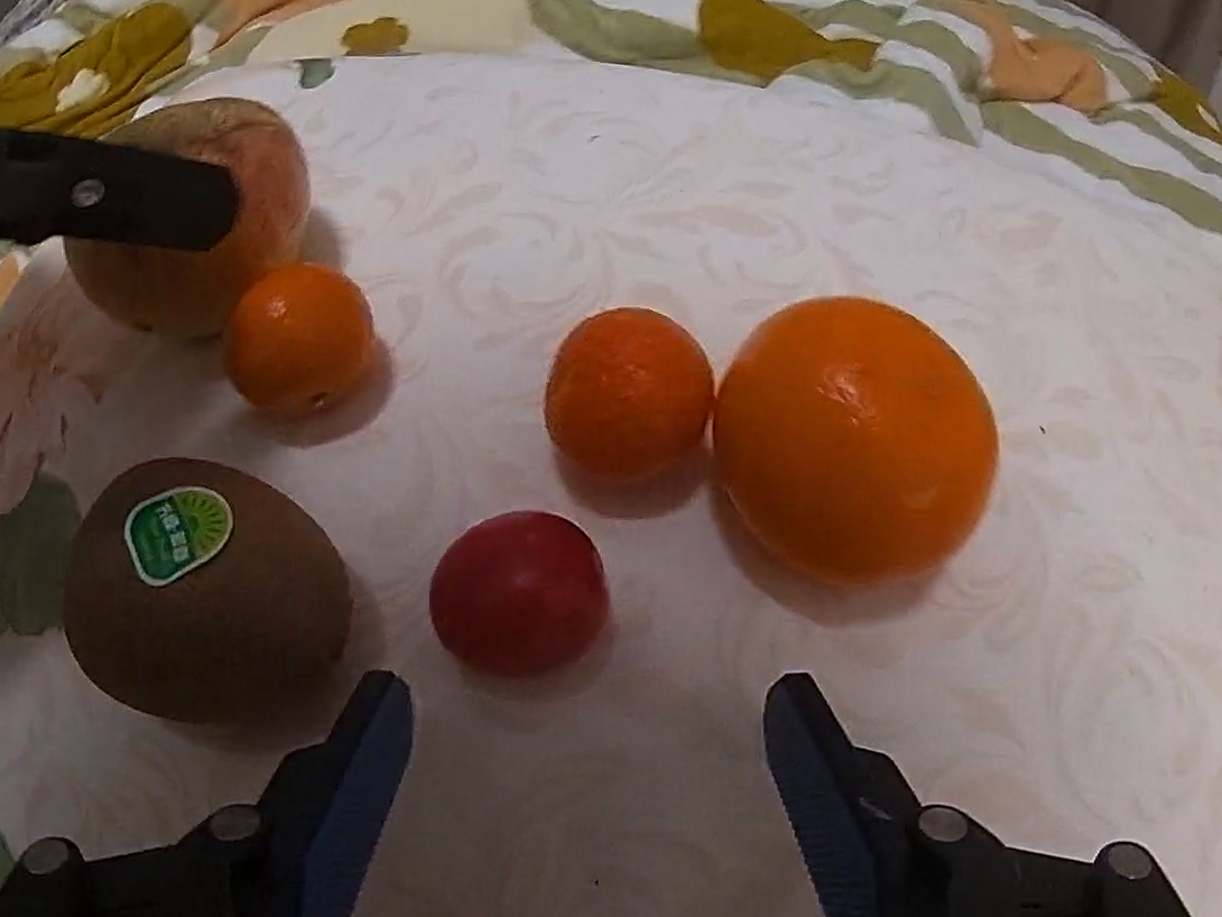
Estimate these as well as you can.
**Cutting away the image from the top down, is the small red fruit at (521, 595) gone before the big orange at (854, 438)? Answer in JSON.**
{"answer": "no"}

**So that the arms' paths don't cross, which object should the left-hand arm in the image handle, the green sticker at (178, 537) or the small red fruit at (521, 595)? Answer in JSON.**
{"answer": "the green sticker"}

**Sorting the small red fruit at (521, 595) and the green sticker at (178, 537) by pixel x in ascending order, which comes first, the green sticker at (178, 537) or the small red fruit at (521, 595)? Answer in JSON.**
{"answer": "the green sticker"}

